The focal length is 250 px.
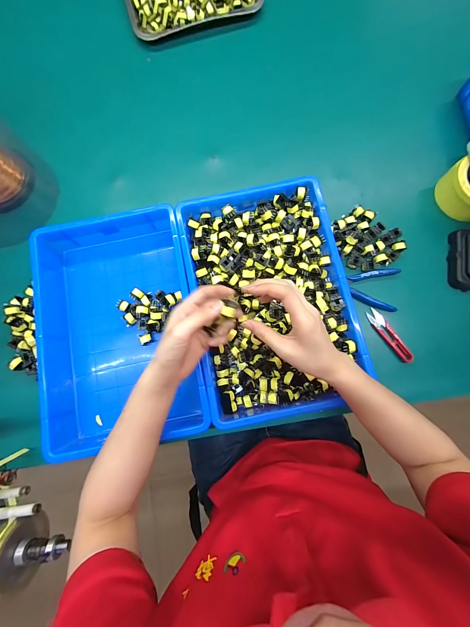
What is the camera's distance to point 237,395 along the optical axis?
1.330 ft

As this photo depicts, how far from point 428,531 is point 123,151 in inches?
28.17

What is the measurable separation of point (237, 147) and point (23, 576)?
2.752 feet

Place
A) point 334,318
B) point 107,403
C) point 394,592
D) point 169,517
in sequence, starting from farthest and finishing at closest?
1. point 169,517
2. point 107,403
3. point 334,318
4. point 394,592

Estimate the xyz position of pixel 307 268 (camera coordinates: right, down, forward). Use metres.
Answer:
(0.114, -0.072, 0.399)

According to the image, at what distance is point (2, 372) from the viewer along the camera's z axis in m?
0.485

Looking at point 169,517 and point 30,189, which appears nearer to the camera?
point 30,189

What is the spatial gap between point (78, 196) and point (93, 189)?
0.035 meters

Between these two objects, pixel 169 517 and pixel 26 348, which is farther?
pixel 169 517

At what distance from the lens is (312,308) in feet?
0.935

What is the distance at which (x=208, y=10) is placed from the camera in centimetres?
51.8

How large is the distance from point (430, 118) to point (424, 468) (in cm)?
61.2

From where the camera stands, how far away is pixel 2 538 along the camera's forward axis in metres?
0.357

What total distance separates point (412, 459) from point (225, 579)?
25.5 cm

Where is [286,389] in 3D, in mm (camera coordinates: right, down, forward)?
(78, 115, 379)

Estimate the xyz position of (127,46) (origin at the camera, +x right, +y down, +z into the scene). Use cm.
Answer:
(-22.7, -56.5, 53.1)

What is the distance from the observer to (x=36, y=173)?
0.486m

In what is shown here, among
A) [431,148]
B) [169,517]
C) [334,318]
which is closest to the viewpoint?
[334,318]

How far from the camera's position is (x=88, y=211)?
20.24 inches

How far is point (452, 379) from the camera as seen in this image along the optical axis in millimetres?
649

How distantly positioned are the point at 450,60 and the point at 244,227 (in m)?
0.548

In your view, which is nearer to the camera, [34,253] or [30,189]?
[34,253]

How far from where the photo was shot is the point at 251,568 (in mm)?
234
